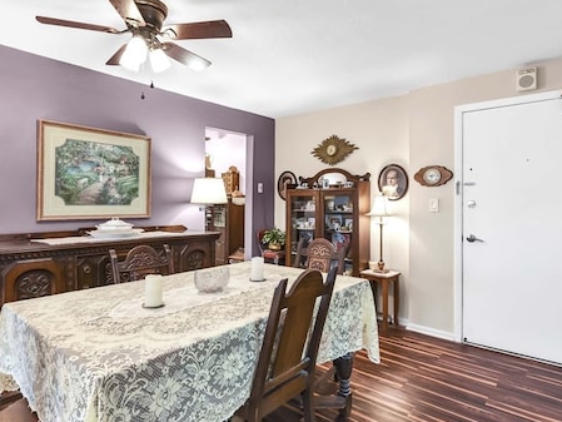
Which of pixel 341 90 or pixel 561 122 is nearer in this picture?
pixel 561 122

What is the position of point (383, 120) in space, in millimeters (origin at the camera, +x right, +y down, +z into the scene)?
(1112, -992, 4001)

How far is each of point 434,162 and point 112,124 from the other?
303 cm

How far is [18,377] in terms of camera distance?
4.59 ft

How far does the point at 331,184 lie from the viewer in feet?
13.8

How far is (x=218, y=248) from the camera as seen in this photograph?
5.46 metres

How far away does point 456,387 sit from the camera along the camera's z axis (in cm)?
260

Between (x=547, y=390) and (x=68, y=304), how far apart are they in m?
3.07

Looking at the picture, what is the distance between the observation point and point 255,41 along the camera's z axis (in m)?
2.52

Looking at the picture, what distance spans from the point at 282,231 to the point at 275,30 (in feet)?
9.10

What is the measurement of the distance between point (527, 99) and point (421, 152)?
0.92m

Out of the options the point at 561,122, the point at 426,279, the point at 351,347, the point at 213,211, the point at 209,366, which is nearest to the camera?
the point at 209,366

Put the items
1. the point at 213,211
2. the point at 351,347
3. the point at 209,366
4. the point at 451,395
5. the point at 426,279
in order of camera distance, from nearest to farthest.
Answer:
the point at 209,366 < the point at 351,347 < the point at 451,395 < the point at 426,279 < the point at 213,211

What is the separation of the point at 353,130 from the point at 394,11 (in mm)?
2071

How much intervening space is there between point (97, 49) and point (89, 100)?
532 millimetres

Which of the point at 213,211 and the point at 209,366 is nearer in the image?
the point at 209,366

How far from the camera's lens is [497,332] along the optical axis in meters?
3.28

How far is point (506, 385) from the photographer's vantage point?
8.76ft

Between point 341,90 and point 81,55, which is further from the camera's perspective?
point 341,90

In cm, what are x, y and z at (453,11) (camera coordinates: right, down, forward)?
(102, -119, 219)

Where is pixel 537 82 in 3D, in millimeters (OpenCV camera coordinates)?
(2061, -1046, 3023)

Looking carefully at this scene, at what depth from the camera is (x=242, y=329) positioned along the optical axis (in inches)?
54.2

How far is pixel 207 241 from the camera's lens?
10.8 ft
